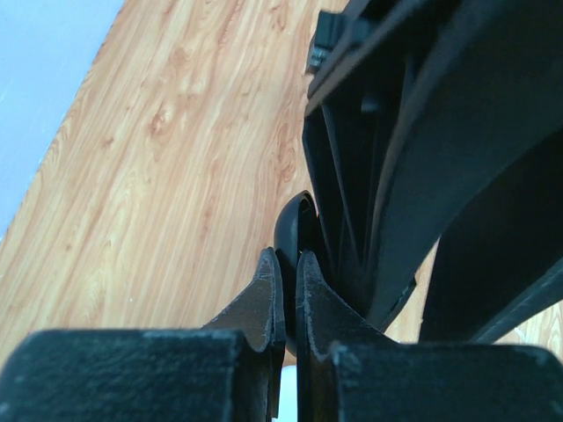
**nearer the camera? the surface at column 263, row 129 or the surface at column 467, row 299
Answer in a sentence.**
The surface at column 467, row 299 sits closer.

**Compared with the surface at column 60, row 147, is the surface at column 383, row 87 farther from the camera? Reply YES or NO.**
NO

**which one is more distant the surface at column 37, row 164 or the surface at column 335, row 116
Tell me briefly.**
Probably the surface at column 37, row 164.

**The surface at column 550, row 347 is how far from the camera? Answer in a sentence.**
It's about 33.4 centimetres away.

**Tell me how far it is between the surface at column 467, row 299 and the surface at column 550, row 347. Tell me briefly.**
Approximately 30.7 centimetres.

